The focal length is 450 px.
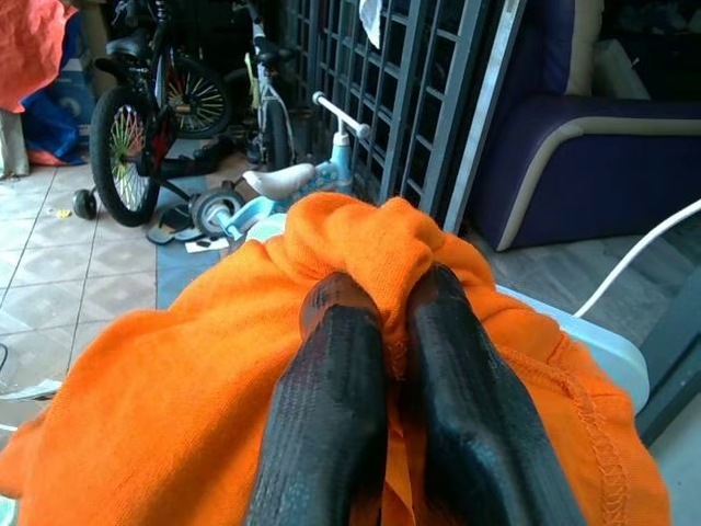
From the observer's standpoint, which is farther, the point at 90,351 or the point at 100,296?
the point at 100,296

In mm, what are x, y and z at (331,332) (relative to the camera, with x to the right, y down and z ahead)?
(-3, 12, 68)

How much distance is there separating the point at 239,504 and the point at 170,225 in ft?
4.79

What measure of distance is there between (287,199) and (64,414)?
1.23m

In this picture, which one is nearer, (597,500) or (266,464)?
(266,464)

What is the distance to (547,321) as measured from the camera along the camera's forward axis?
122 mm

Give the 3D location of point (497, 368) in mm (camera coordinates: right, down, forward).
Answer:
(21, 16, 63)

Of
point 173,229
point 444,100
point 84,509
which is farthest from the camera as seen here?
point 173,229

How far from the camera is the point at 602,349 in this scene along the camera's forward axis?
33.0cm

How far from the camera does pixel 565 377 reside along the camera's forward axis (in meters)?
0.11

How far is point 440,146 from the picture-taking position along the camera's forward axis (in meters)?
1.12

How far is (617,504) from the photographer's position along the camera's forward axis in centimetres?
9.2

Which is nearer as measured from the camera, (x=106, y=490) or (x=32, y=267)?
(x=106, y=490)

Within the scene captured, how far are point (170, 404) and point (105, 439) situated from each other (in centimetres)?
1.6

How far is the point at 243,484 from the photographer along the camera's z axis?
8.8cm

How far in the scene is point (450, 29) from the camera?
3.576ft

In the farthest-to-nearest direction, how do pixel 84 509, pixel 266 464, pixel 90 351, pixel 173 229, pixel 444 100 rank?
1. pixel 173 229
2. pixel 444 100
3. pixel 90 351
4. pixel 84 509
5. pixel 266 464

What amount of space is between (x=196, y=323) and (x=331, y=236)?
4.7 centimetres

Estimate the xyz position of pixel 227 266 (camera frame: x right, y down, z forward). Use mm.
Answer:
(-36, 3, 130)

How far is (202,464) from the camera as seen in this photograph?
8.8cm

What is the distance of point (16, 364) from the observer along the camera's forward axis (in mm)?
1014

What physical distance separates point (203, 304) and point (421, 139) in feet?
3.79
